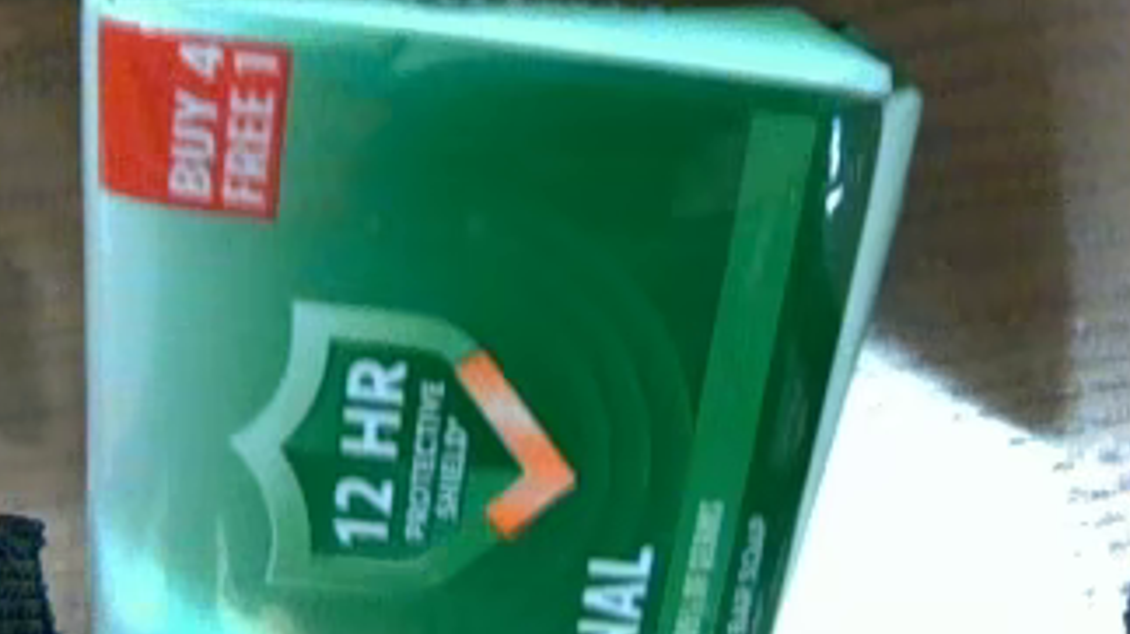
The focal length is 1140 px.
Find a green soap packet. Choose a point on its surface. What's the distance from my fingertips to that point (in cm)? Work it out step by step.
Where the fingertips would meet: at (559, 572), depth ≈ 9.5 cm
Green soap packet: at (495, 218), depth ≈ 7.4 cm
Ahead = object depth - fingertip depth = 7.4 - 9.5 = -2.1 cm
Right of the fingertips ≈ -0.4 cm
Down from the fingertips ≈ -3.1 cm
Straight-line distance = √(ahead² + right² + down²) = √((-2.1)² + (-0.4)² + (-3.1)²) = 3.8 cm
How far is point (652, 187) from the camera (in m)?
0.07
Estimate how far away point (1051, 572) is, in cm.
11.2
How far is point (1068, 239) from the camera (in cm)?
10.2
